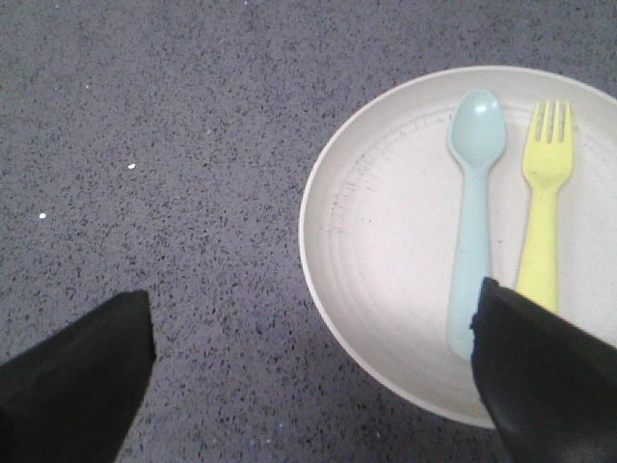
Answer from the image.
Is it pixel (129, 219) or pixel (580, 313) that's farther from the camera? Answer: Pixel (129, 219)
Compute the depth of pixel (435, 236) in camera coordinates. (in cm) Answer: 26.8 centimeters
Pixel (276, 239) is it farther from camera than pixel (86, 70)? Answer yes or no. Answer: No
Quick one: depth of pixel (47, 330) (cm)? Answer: 28.8 centimeters
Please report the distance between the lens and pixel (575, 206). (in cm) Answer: 25.9 centimeters
